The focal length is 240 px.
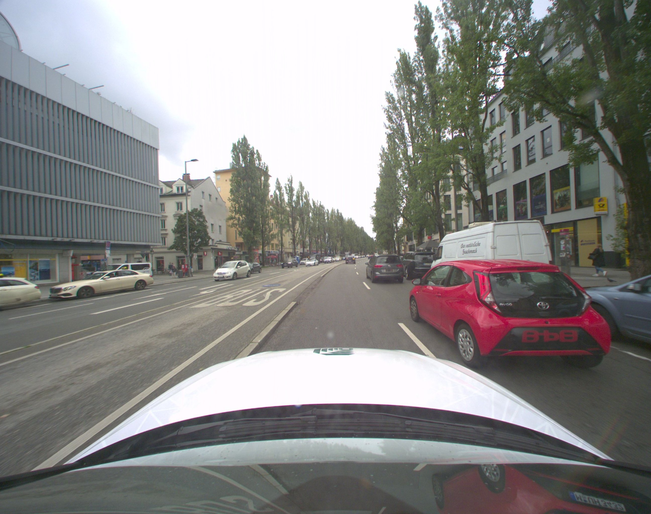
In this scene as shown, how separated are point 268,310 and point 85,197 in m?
31.8

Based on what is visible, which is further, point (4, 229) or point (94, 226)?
point (94, 226)

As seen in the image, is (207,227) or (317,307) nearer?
(317,307)

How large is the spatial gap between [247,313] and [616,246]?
40.9 feet

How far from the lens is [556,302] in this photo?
2835 millimetres

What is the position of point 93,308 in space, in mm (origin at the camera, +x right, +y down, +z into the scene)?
(-9164, 2019, 9428)

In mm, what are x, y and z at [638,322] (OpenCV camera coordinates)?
(4708, 1008, 3725)

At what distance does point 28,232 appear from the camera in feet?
70.2

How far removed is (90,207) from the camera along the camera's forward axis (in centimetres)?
2607

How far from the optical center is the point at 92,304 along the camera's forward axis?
35.6 feet

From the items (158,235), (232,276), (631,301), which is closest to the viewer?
(631,301)

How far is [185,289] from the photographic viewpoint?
14761mm

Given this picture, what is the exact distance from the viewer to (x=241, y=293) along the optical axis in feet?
33.9

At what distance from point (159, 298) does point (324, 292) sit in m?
7.59

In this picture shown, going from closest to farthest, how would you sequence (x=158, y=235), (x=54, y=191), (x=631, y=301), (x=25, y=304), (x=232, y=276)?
(x=631, y=301)
(x=25, y=304)
(x=232, y=276)
(x=54, y=191)
(x=158, y=235)

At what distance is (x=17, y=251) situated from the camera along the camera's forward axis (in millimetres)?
21969

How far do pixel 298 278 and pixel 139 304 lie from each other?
28.6ft

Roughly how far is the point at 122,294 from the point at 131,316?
9233mm

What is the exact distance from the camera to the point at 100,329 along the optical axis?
5.50 m

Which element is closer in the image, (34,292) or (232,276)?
(34,292)

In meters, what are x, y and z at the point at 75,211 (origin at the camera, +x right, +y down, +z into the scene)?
(-25.82, -4.40, 24.67)

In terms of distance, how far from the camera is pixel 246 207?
149 ft

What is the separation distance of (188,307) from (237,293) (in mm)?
2777
